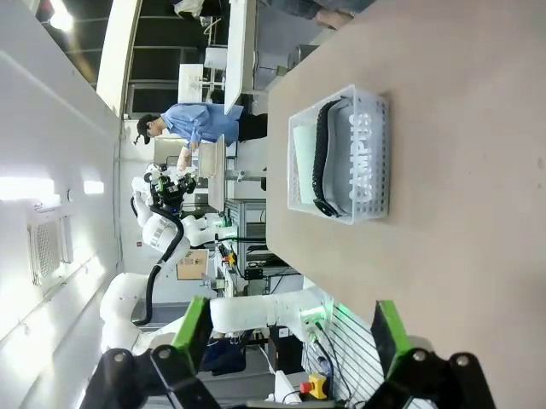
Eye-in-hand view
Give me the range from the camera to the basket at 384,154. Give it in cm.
47.1 cm
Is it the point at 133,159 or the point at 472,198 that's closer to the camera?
the point at 472,198
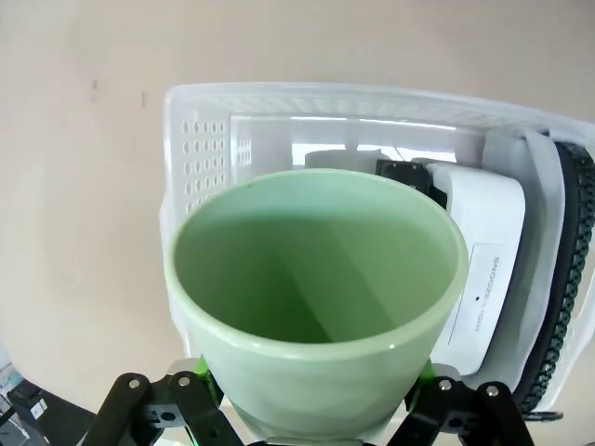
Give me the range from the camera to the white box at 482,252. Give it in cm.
15.7 cm
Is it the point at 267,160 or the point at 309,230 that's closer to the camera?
the point at 309,230
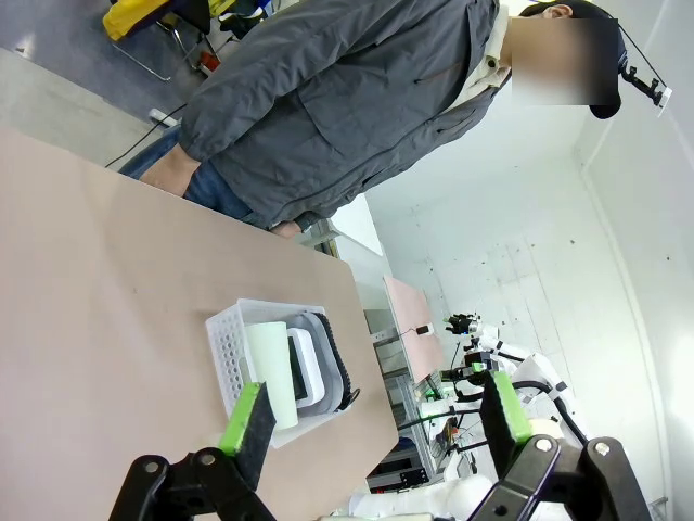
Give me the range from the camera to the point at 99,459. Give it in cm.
32.1 cm
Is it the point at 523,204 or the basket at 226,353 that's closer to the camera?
the basket at 226,353
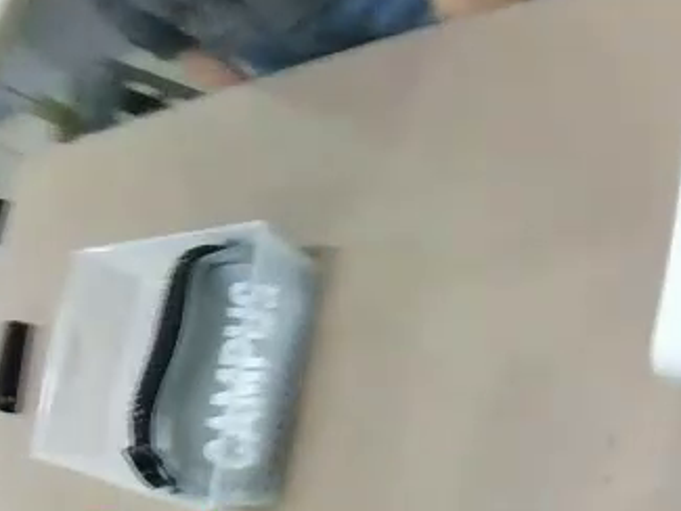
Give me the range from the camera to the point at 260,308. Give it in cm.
55.0 cm
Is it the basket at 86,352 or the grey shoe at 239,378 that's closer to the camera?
the grey shoe
